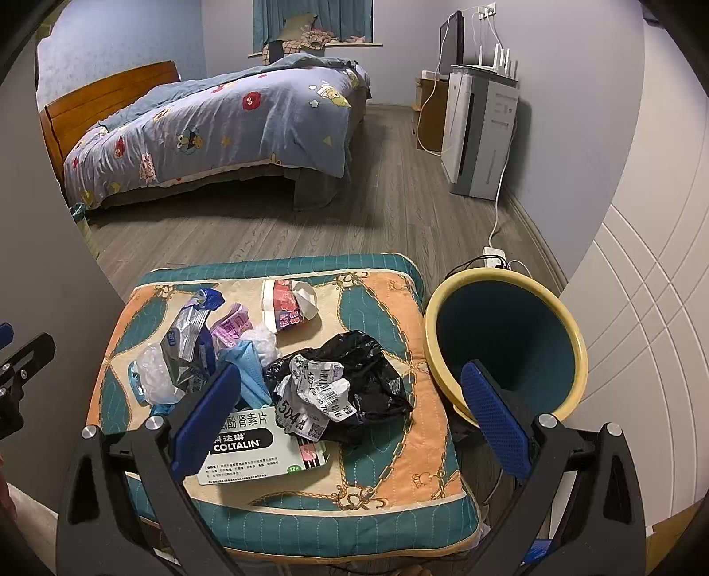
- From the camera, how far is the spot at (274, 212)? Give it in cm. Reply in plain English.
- Looking through the camera, the spot at (274, 212) is about 101.3 centimetres away.
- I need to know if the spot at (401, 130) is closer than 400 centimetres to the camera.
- Yep.
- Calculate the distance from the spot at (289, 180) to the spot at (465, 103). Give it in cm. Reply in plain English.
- The segment joining the spot at (289, 180) and the spot at (465, 103) has a length of 87.5 centimetres.
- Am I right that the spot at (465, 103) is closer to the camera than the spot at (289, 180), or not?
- Yep.
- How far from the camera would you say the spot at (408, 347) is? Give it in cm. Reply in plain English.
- Seen from the camera, the spot at (408, 347) lies at a depth of 33.0 centimetres.
